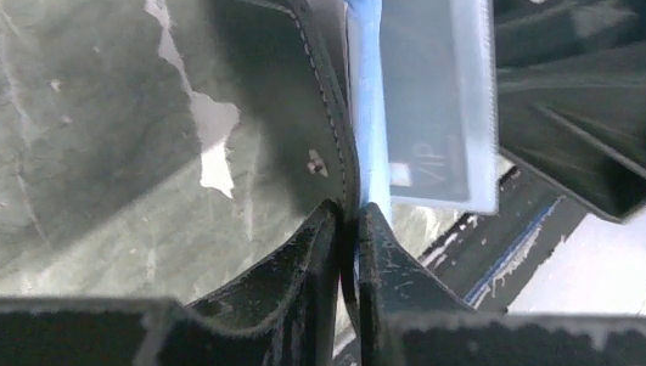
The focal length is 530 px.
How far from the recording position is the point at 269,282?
0.090 meters

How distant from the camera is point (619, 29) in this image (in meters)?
0.160

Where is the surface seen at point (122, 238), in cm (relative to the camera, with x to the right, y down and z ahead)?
(-5.9, 1.6, 16.2)

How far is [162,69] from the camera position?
151 millimetres

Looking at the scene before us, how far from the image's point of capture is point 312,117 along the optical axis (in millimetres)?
134

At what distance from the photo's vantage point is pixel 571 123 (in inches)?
6.22

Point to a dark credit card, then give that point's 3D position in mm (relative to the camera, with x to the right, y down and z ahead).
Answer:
[426,71], at (30, -32, 148)

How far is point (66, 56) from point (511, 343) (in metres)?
0.132

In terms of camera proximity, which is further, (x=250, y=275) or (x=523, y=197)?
(x=523, y=197)

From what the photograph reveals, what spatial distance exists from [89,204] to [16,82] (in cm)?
3.8

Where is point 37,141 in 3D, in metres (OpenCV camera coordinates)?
(-0.071, -0.011, 0.137)

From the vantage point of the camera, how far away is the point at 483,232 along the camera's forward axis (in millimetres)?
327

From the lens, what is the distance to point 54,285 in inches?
6.02

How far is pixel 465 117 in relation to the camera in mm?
154

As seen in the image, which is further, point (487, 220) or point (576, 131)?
point (487, 220)

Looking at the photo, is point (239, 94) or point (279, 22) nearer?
point (279, 22)

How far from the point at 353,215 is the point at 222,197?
0.211ft

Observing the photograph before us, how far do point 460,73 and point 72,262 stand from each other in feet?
0.399
